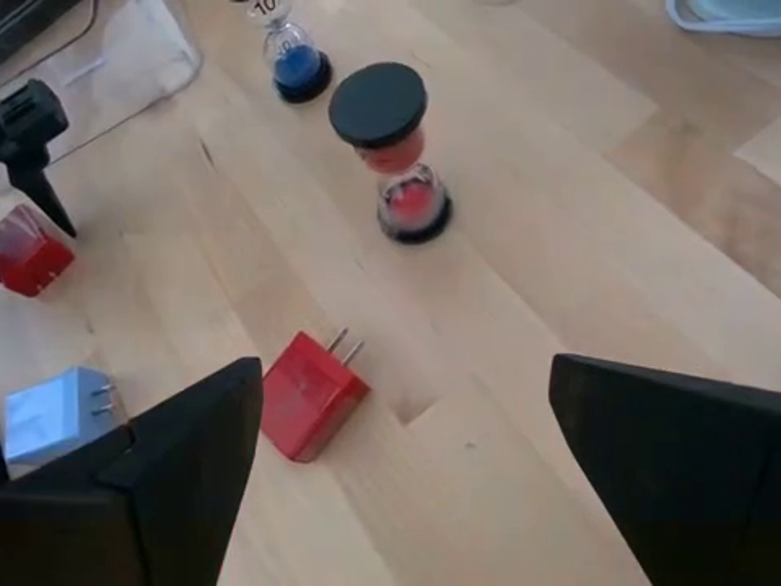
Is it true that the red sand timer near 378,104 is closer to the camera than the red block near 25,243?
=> yes
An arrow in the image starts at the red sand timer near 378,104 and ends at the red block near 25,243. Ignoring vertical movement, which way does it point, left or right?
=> left
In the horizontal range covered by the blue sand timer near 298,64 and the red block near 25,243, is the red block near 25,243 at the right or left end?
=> left
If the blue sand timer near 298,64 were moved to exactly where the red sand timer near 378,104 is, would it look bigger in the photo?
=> yes
